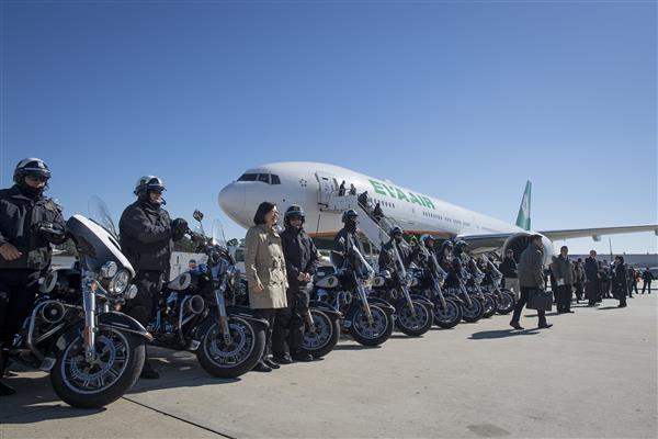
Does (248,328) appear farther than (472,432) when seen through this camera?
Yes

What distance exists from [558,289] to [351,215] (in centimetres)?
810

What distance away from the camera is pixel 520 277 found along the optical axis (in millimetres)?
8609

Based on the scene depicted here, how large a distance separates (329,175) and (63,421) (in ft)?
44.9

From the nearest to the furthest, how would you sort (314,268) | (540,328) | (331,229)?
(314,268) < (540,328) < (331,229)

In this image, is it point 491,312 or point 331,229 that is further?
point 331,229

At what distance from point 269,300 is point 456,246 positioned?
20.9 feet

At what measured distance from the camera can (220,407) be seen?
3348mm

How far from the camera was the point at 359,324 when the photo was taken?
622cm

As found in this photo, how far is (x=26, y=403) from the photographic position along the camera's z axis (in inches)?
136

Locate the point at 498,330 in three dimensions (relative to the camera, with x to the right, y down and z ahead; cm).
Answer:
(289, 190, 802)

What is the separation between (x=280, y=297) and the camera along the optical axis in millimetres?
4723

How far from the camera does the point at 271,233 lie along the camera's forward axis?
16.3 feet

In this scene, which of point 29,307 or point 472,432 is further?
point 29,307

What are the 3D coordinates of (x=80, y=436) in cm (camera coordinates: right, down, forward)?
(-144, 126, 273)

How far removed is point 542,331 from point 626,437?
527 cm

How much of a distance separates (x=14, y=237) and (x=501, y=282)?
39.3 feet

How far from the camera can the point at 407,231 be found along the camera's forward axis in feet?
63.7

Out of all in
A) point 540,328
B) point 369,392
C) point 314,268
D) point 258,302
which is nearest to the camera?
point 369,392

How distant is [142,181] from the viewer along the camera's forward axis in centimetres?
483

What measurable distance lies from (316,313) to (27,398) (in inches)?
115

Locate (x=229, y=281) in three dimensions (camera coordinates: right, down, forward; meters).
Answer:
(-1.05, 0.65, 4.95)

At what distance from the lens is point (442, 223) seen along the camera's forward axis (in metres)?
22.4
